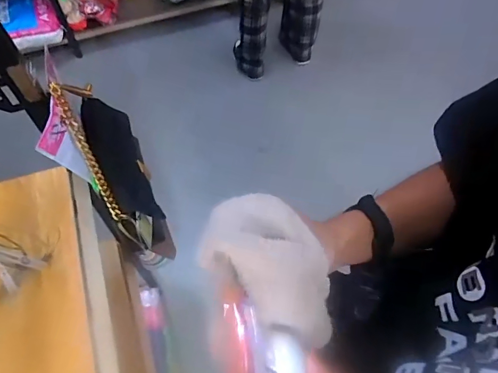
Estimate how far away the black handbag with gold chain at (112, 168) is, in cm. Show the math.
Edge pixels: (79, 88), (158, 256)
Real size ≈ 32.5 cm
Size in pixels = √((158 − 79)² + (256 − 88)²) = 186 px
Focal length ≈ 410 px
Depth = focal length × real size / size in pixels = 410 × 32.5 / 186 = 71.6 cm
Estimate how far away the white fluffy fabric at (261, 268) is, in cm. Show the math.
Edge pixels: (210, 213), (332, 329)
Real size ≈ 11.7 cm
Size in pixels = √((332 − 210)² + (329 − 213)²) = 168 px
Depth = focal length × real size / size in pixels = 410 × 11.7 / 168 = 28.6 cm
